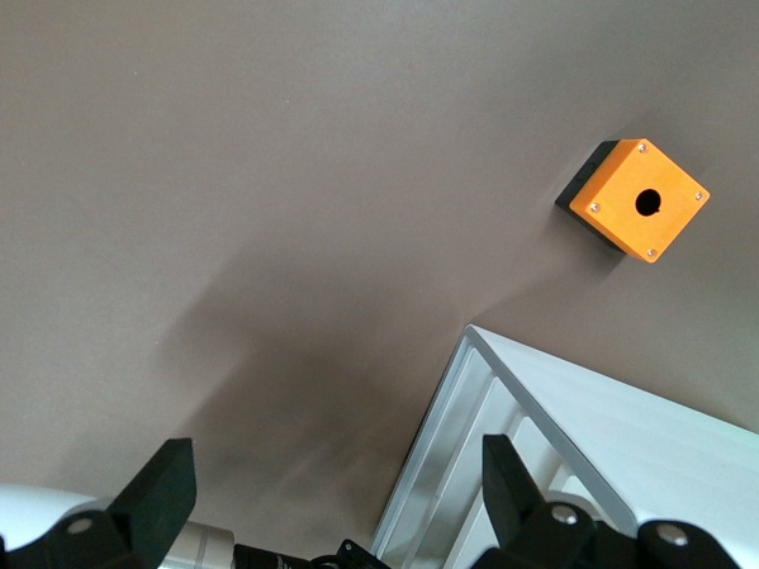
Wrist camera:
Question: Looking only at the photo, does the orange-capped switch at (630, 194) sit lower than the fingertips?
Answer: no

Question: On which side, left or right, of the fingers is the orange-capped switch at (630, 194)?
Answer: right

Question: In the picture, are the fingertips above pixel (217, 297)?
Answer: no

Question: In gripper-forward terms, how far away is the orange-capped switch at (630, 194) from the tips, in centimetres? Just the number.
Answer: 23.8

